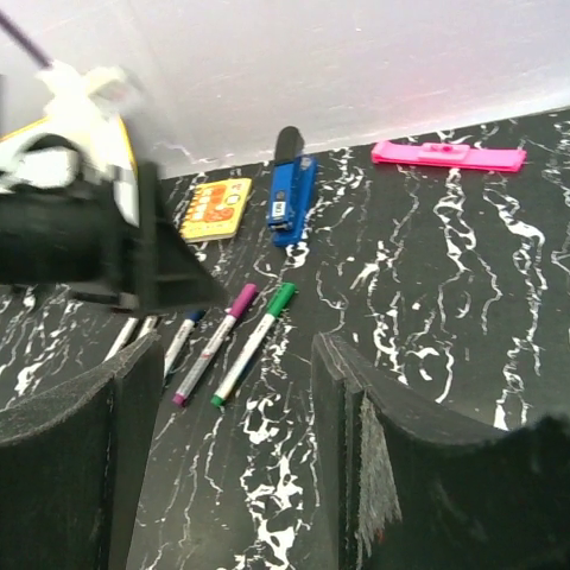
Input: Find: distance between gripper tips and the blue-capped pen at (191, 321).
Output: 34.4cm
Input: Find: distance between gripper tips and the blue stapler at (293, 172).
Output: 41.0cm
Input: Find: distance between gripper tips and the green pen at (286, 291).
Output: 31.4cm
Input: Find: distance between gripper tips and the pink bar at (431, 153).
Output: 44.2cm
